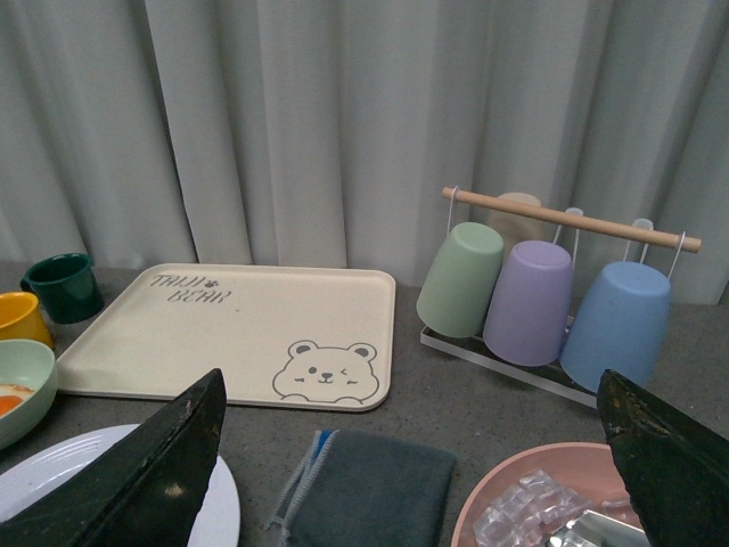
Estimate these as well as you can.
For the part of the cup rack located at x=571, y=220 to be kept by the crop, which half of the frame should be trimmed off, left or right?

left

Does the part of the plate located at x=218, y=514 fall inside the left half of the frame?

yes

